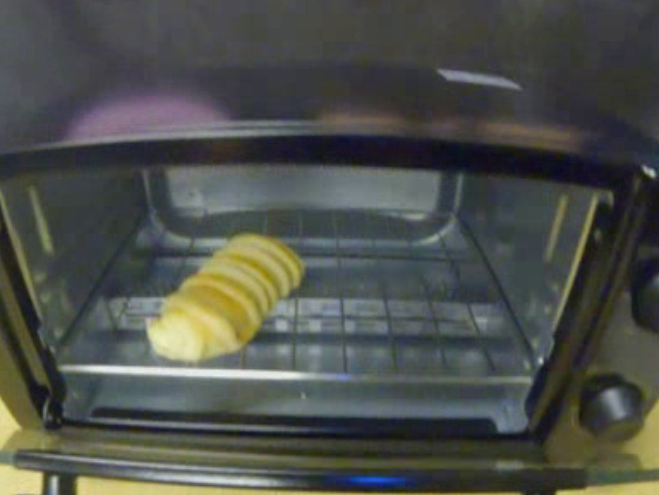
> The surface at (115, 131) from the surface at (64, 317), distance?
approximately 0.130 metres
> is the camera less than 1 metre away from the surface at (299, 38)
yes
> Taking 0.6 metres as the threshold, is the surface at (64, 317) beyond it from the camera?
no
